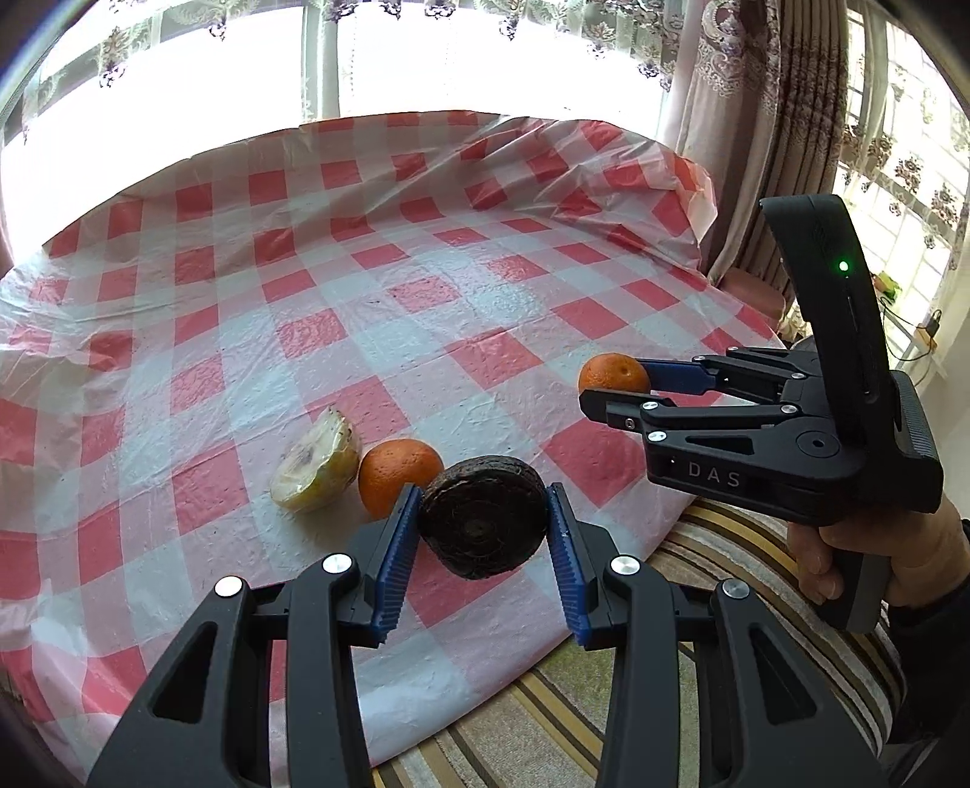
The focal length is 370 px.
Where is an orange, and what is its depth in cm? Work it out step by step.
Location: (402, 460)
Edges: (360, 496), (428, 445)
Size in pixels = sqrt((428 - 360)^2 + (496 - 445)^2) = 85 px
Physical size: about 4.1 cm
Distance from the camera = focal length * physical size / size in pixels = 370 * 4.1 / 85 = 17.8 cm
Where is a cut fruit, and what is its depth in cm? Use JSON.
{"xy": [318, 469], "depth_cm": 15.5}
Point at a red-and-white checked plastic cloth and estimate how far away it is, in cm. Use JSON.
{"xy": [429, 274], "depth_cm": 37.1}
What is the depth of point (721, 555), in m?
0.168
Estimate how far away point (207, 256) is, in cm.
34.7
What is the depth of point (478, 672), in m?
0.135
